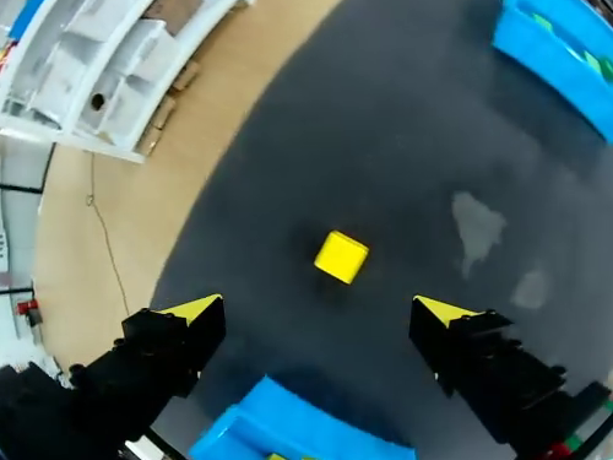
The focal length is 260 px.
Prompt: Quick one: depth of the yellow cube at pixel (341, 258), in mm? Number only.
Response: 213

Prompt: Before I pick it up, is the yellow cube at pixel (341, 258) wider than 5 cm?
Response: no

